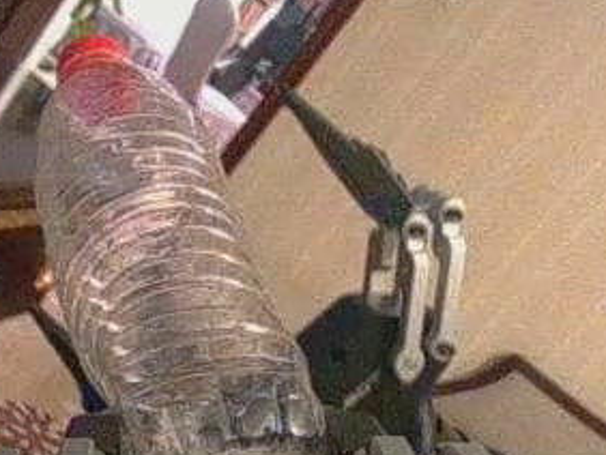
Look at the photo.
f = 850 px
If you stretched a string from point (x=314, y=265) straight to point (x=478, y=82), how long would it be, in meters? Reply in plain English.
approx 0.67 m

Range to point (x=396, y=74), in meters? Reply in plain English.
Point (x=396, y=74) sits about 2.43 m away.

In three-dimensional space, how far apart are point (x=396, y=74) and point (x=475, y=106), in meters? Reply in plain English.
They're about 0.23 m apart.

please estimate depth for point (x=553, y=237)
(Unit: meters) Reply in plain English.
Approximately 2.35 m.

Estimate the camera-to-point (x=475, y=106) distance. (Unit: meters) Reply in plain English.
Point (x=475, y=106) sits about 2.38 m away.

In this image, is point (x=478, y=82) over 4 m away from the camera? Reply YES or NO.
NO

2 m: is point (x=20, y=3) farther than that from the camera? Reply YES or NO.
YES

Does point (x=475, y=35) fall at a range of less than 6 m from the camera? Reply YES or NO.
YES

